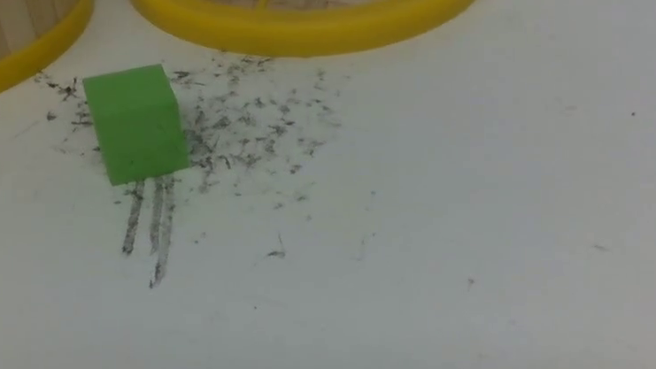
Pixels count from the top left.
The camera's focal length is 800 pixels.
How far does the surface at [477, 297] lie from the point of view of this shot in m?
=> It's about 0.290 m away.
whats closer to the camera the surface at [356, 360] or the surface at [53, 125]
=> The surface at [356, 360], I think.
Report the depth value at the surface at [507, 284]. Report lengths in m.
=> Maybe 0.295 m.
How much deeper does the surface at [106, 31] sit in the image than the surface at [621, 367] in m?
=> 0.183 m more distance.
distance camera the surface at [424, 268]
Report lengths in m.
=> 0.301 m.
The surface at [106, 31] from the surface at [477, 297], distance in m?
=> I get 0.269 m.
